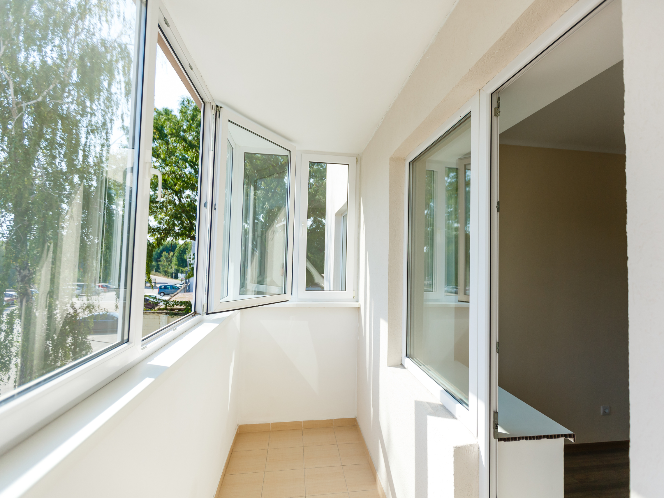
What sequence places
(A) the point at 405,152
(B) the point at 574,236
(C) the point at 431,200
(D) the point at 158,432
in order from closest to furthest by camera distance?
(D) the point at 158,432 < (C) the point at 431,200 < (A) the point at 405,152 < (B) the point at 574,236

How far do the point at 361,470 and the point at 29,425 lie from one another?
2497 millimetres

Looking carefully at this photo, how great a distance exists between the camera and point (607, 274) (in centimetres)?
314

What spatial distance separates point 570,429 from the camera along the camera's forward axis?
3104mm

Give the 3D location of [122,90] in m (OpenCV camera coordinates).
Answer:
(-0.71, -0.54, 1.26)

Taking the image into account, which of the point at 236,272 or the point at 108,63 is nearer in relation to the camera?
the point at 108,63

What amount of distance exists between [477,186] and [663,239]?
0.87 metres

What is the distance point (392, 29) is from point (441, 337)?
1.53 metres

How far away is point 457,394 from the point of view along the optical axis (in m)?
1.68

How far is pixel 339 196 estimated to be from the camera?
3808mm

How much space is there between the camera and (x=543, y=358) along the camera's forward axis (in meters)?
3.08

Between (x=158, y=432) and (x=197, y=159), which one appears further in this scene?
(x=197, y=159)

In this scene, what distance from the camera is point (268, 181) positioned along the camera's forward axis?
121 inches

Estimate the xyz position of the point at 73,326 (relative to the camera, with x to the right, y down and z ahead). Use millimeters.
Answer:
(-706, 213, 1017)

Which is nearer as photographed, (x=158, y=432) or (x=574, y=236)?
(x=158, y=432)

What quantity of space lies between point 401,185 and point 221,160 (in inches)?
48.5

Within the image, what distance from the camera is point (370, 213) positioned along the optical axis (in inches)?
122

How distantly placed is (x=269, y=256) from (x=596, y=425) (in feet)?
10.5

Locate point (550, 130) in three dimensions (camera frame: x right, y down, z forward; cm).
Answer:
(172, -93, 276)

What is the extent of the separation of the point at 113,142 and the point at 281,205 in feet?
6.83

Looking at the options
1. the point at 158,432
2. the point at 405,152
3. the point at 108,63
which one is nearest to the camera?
the point at 108,63

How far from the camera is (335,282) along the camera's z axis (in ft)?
12.3

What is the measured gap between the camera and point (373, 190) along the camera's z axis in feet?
9.88
